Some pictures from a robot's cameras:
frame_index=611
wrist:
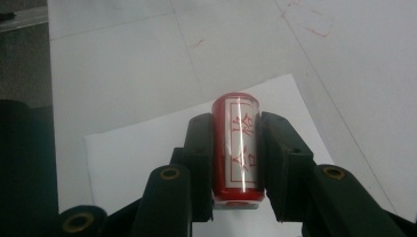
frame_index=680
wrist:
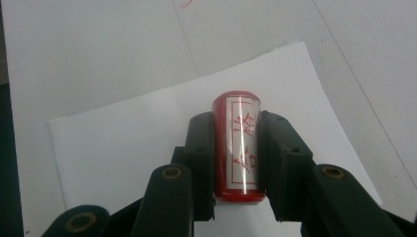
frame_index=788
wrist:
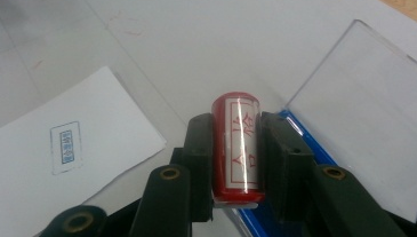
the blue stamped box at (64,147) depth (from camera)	0.21 m
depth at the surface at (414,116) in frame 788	0.22 m
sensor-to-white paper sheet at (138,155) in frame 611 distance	0.17 m
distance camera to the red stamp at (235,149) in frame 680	0.09 m
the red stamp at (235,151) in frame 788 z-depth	0.09 m
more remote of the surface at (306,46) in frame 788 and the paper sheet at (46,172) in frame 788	the surface at (306,46) in frame 788
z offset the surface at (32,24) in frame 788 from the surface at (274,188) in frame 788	0.21 m
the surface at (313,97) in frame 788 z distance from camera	0.23 m
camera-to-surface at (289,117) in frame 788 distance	0.20 m
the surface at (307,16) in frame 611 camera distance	0.22 m
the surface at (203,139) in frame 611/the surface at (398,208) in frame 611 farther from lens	the surface at (398,208) in frame 611
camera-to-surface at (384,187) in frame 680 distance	0.13 m
